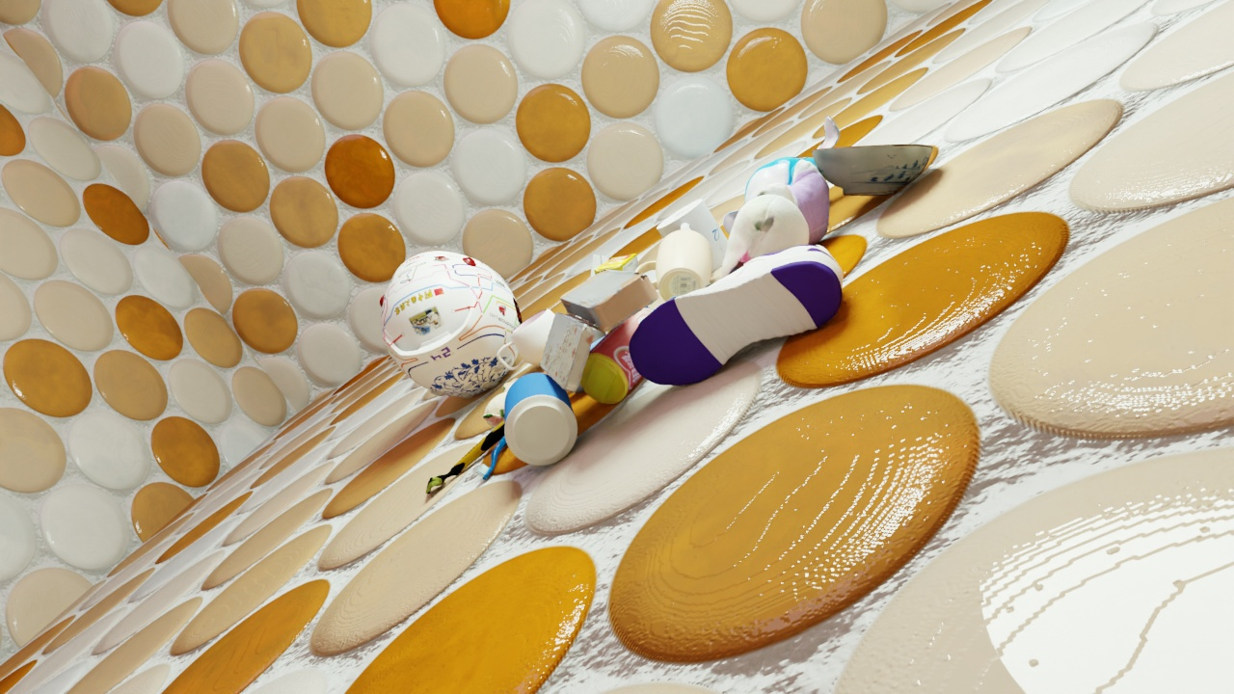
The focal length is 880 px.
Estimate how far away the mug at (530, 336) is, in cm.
146.4
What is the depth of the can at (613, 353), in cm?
105.8
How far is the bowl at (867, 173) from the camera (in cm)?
110.8
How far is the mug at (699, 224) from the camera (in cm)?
135.3
